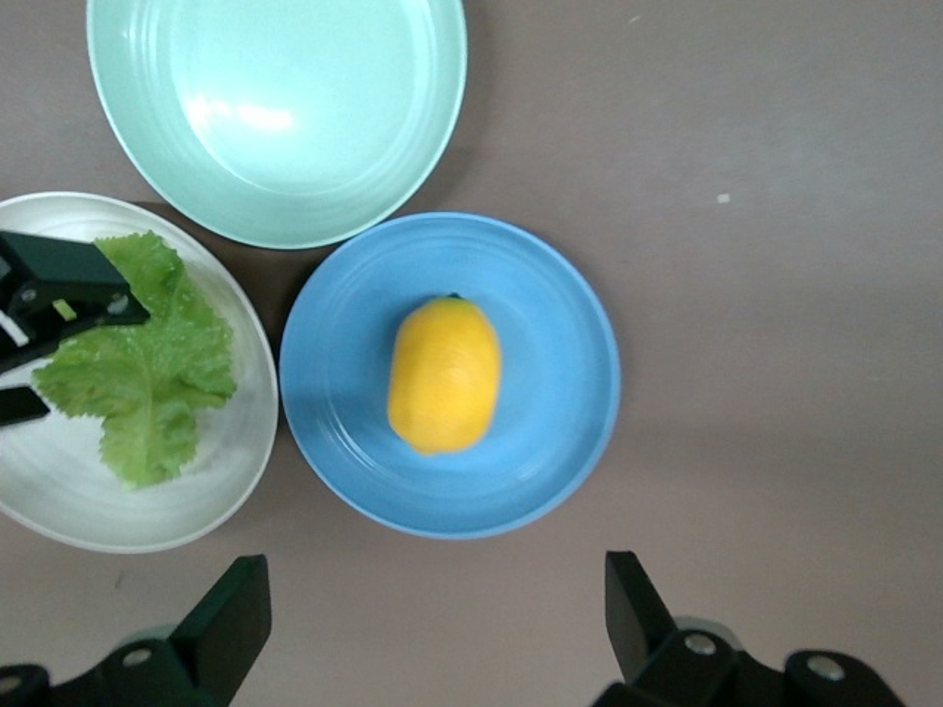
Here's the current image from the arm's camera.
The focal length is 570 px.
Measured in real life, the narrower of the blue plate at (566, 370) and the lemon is the lemon.
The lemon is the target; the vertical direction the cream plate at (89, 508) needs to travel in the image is up.
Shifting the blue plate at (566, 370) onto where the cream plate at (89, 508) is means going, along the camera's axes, 30.4 centimetres to the left, 9.1 centimetres down and 2.7 centimetres forward.
